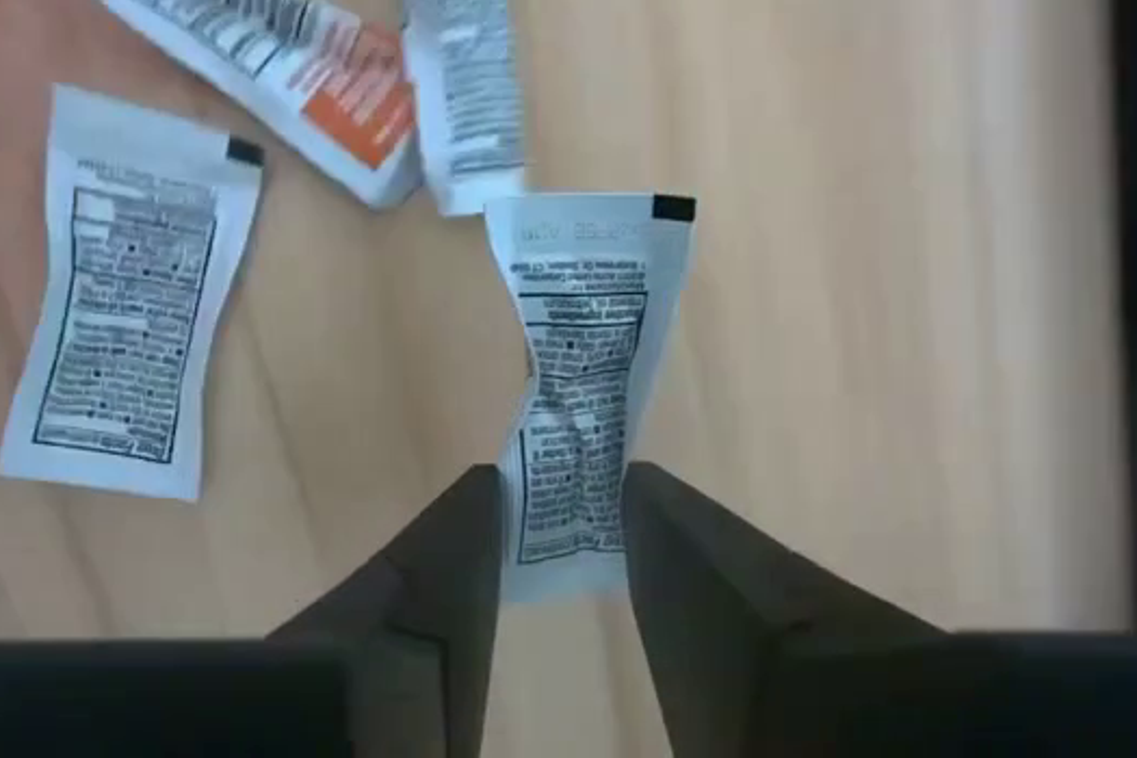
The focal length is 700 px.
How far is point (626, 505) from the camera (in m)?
0.102
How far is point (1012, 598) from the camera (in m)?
0.161
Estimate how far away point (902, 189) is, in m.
0.142
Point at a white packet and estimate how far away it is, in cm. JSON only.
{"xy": [152, 180], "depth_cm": 11.1}
